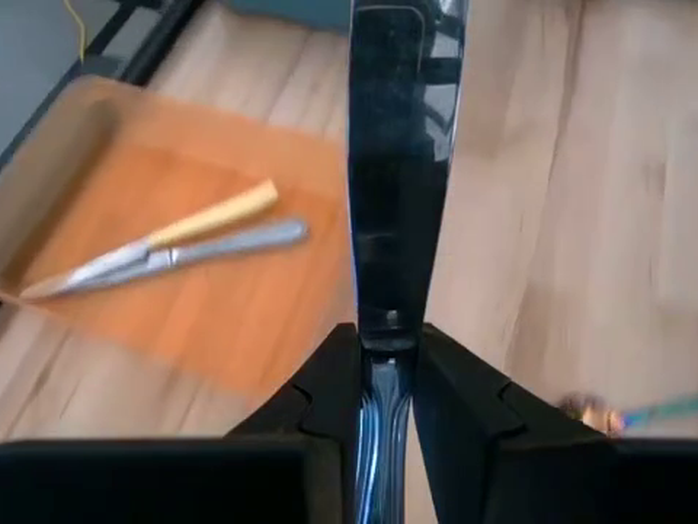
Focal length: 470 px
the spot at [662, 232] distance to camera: 377mm
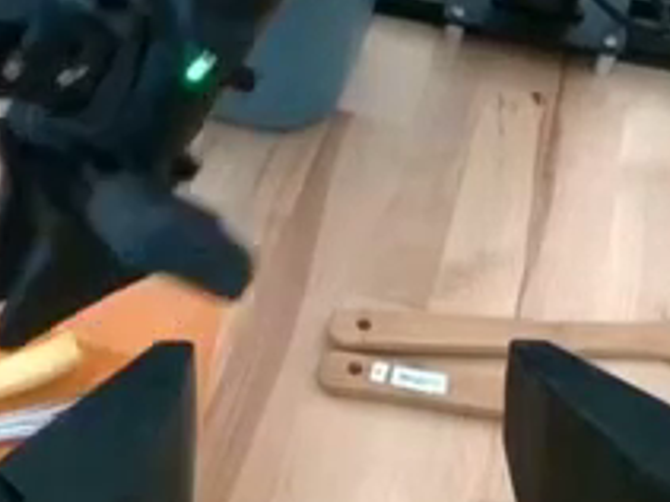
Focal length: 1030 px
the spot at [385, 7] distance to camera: 765mm
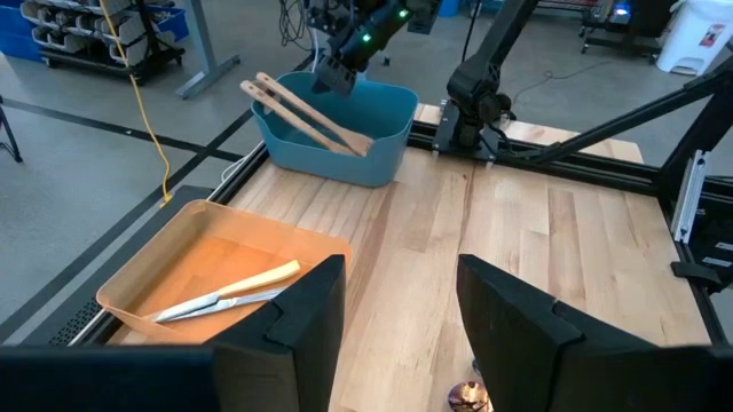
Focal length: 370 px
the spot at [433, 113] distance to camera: 851mm
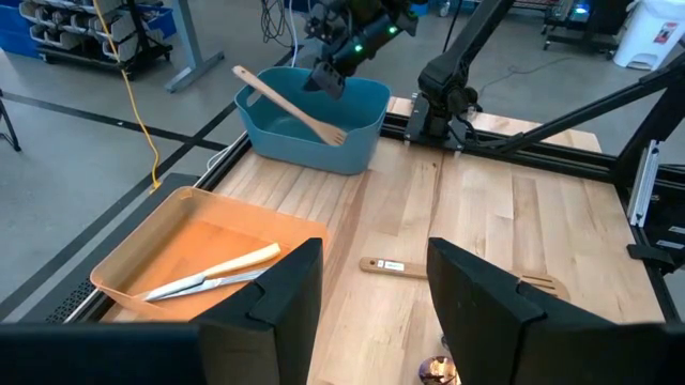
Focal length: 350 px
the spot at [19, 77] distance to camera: 2635mm
